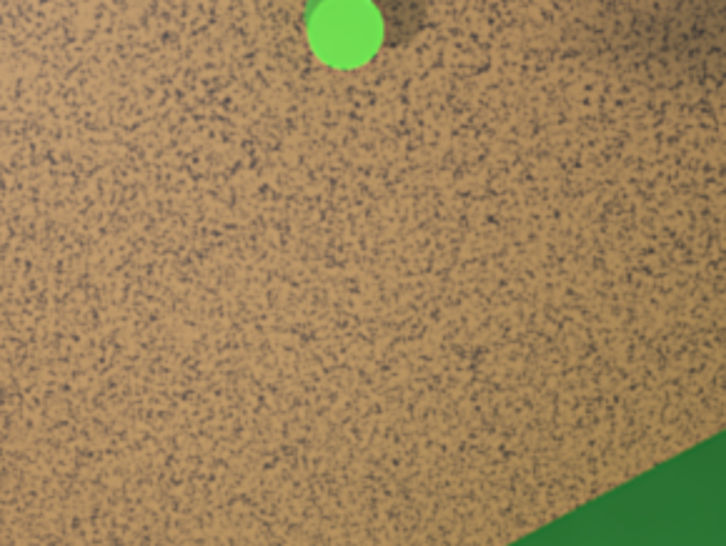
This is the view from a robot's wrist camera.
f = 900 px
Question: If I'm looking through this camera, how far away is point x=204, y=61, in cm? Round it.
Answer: 36 cm, roughly.

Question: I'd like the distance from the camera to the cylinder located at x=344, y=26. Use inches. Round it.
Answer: Maybe 12 in.

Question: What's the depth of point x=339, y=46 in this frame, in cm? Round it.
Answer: Around 32 cm.

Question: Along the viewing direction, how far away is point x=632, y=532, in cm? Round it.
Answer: Around 76 cm.

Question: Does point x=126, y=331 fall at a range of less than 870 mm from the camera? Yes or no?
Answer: Yes

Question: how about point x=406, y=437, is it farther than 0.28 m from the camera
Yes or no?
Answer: Yes

